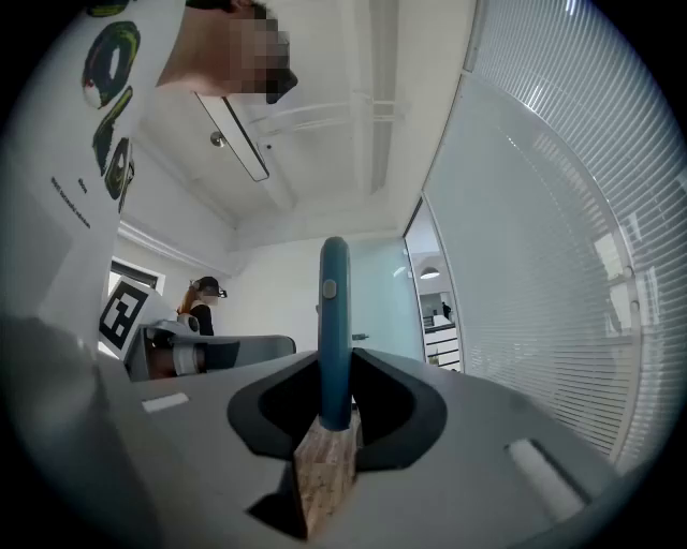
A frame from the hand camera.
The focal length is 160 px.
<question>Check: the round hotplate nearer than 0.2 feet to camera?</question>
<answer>Can't see any round hotplate</answer>
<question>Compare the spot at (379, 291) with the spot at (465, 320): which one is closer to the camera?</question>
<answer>spot at (465, 320)</answer>
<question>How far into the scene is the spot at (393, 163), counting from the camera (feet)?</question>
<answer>7.2</answer>
